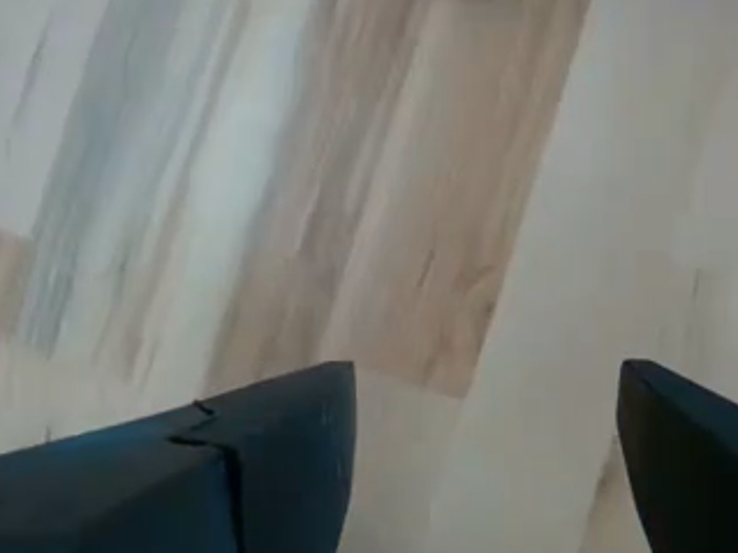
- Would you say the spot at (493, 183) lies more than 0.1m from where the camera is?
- yep
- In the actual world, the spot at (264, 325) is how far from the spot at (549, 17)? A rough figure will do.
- roughly 0.12m
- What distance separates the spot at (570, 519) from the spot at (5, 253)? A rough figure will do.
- roughly 0.18m
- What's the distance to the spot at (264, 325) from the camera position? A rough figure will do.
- roughly 0.21m
